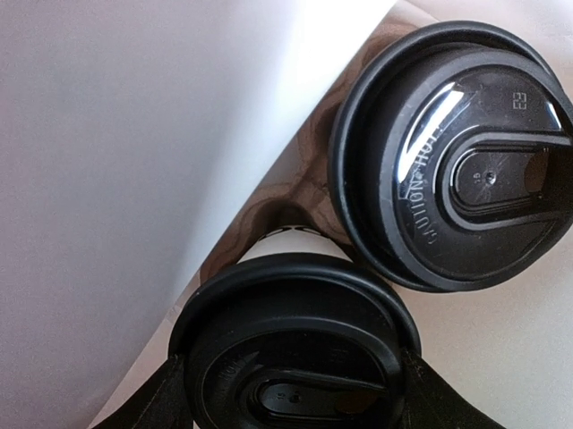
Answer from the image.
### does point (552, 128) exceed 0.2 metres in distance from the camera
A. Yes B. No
B

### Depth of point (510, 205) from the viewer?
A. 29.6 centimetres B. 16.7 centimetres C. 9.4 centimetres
C

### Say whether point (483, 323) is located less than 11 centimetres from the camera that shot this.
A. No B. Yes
A

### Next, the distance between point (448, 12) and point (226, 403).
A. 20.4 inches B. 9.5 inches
B

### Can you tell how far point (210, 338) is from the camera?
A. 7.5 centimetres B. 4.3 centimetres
A

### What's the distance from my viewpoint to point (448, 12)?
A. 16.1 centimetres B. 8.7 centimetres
A

